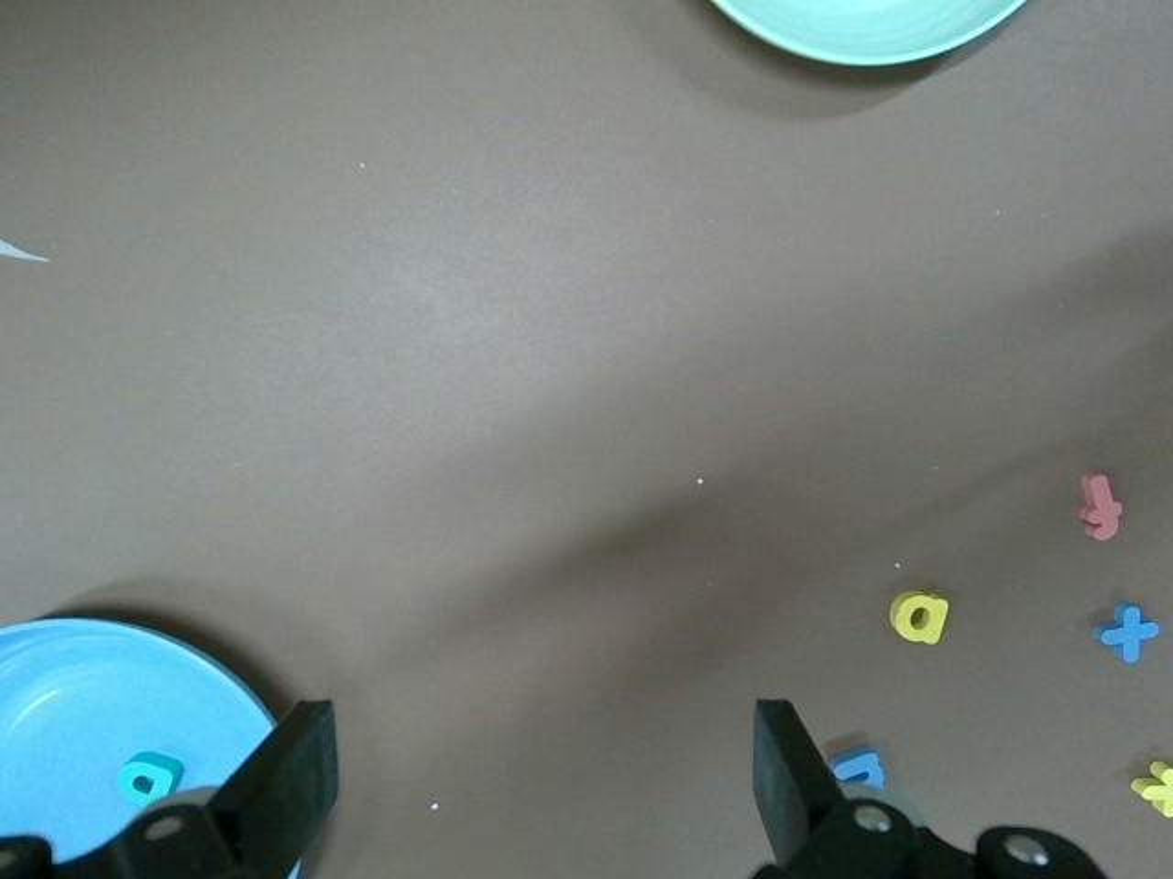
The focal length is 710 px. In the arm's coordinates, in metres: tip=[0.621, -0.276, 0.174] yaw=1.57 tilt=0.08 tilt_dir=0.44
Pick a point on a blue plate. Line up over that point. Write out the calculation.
Blue plate: at (840, 32)
Spot straight below the gripper: (557, 516)
Offset right in the image ≈ 0.131 m
Offset up in the image ≈ 0.218 m
Image right, in the arm's axes = (cos(yaw), sin(yaw)) = (cos(1.57), sin(1.57)) = (0.001, 1.000)
Image up, in the arm's axes = (-sin(yaw), cos(yaw)) = (-1.000, 0.001)
Move = offset right * image right + offset up * image up = 0.131 * (0.001, 1.000) + 0.218 * (-1.000, 0.001) = (-0.218, 0.131) m
Goal = tip + move = (0.621, -0.276) + (-0.218, 0.131) = (0.403, -0.145) m
Length of the move = sqrt((-0.218)^2 + 0.131^2) = 0.254 m
Lined up before moving (within 0.02 m)? 0.254 >= 0.02, so no
